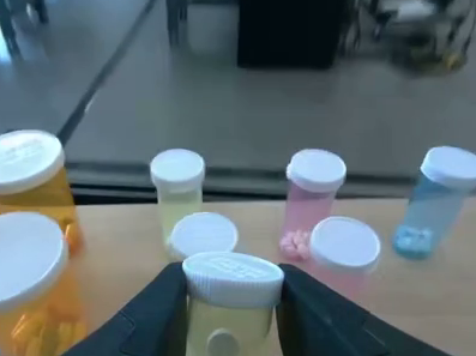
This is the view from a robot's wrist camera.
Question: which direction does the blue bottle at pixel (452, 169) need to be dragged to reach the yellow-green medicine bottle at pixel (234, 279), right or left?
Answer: left

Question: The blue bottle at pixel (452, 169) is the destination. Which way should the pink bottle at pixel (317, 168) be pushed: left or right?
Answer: right

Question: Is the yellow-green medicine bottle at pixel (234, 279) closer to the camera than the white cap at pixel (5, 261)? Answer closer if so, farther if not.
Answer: closer

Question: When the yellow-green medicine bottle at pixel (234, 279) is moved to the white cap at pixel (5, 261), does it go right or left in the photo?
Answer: left

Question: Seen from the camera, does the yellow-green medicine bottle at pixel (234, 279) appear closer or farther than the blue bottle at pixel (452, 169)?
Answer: closer

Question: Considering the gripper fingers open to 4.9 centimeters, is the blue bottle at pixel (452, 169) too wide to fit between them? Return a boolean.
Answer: False

